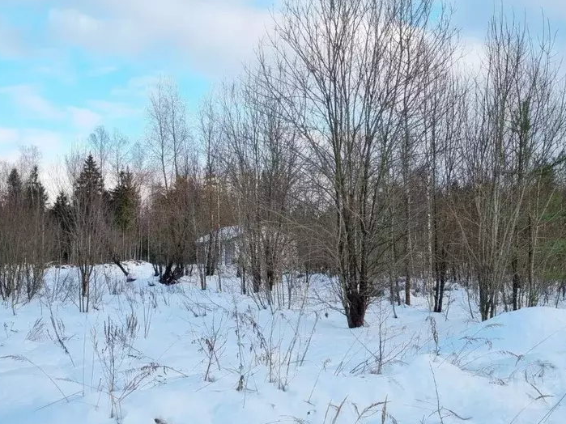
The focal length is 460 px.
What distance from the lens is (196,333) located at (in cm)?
677

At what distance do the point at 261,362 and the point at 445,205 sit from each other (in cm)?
807

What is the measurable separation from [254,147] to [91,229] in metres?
5.45

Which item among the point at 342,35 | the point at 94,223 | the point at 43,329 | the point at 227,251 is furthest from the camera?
the point at 227,251

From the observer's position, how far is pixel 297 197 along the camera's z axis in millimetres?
9115

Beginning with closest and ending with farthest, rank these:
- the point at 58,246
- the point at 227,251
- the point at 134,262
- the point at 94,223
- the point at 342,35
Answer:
1. the point at 342,35
2. the point at 94,223
3. the point at 58,246
4. the point at 227,251
5. the point at 134,262

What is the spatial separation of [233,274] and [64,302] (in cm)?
1203

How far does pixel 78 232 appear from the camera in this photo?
9.94 m

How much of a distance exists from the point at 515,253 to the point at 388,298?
4.22 meters

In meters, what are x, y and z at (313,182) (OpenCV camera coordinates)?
(0.54, -0.52, 8.28)

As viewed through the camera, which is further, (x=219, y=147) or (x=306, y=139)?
(x=219, y=147)

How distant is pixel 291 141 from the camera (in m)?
9.49

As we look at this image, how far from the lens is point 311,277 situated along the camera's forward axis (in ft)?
45.1

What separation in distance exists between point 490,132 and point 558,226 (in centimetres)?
573

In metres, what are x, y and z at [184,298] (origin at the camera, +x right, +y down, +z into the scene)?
(-2.59, 2.25, 11.97)

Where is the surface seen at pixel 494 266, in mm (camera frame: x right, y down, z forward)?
(3659, 950, 8216)

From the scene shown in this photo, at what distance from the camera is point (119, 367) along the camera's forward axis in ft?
14.5

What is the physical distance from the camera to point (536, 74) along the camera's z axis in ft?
30.0

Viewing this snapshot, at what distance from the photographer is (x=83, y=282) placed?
31.0 ft

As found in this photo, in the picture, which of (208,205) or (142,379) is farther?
(208,205)

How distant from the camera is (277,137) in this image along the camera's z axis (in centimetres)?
1102

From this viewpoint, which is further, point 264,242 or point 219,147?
point 219,147

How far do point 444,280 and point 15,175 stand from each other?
115 feet
